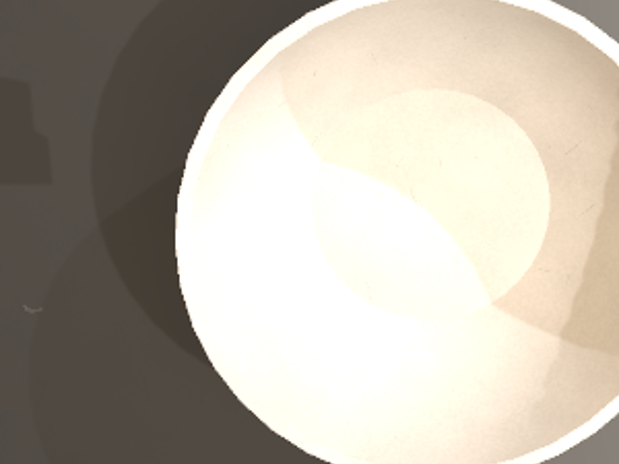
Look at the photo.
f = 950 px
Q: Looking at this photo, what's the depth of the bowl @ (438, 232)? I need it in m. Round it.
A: About 0.22 m from the camera.
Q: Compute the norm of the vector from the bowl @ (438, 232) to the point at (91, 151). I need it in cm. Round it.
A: Around 8 cm, point to point.
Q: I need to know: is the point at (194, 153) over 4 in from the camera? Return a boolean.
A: True
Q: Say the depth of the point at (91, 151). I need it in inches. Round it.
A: Somewhere near 9 in.
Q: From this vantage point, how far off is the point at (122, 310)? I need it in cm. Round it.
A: Depth: 24 cm.
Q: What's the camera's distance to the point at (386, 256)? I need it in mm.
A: Estimated at 227 mm.
